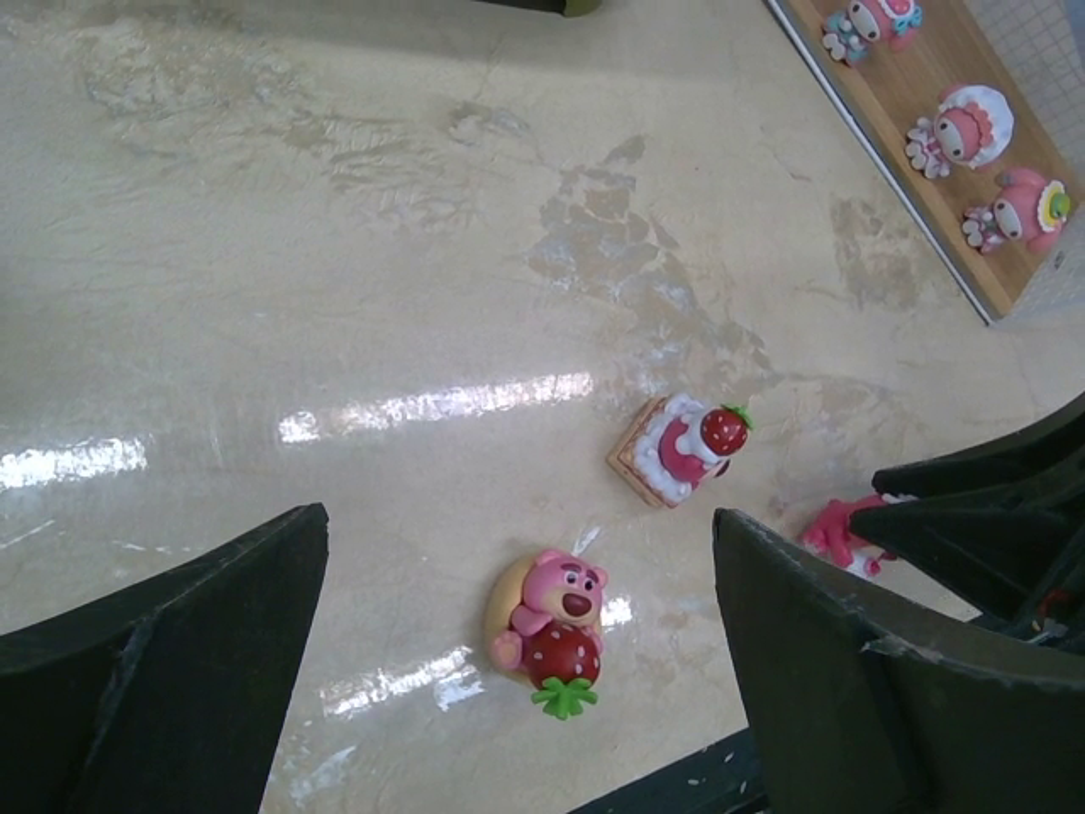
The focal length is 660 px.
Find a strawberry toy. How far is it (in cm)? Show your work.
Pixel: (560, 665)
Endpoints: (560, 623), (560, 719)
Apparent size = 719 - 623 = 96 px
Real size ~ 3.7 cm
Depth = focal length * real size / apparent size = 660 * 3.7 / 96 = 25.4 cm
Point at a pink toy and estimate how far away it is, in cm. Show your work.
Pixel: (1029, 211)
Endpoints: (1015, 168), (1017, 239)
Apparent size = sqrt((1017 - 1015)**2 + (239 - 168)**2) = 71 px
Real size ~ 4.8 cm
Depth = focal length * real size / apparent size = 660 * 4.8 / 71 = 44.6 cm
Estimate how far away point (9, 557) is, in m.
0.24
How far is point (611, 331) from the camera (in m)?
0.36
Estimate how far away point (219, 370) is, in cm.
27.7
